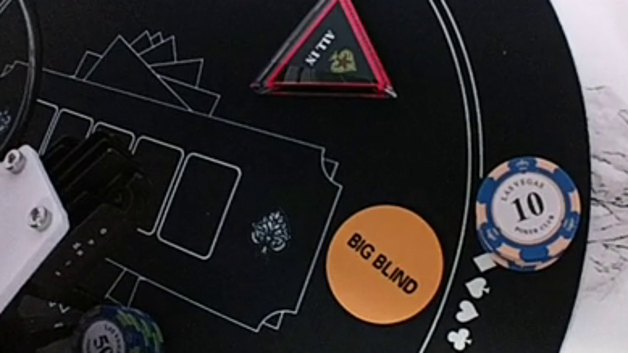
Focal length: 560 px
* **the orange button at pixel (383, 253) width estimate:** 0.05 m
* **distance from camera to the triangle at pixel (330, 57):** 0.26 m
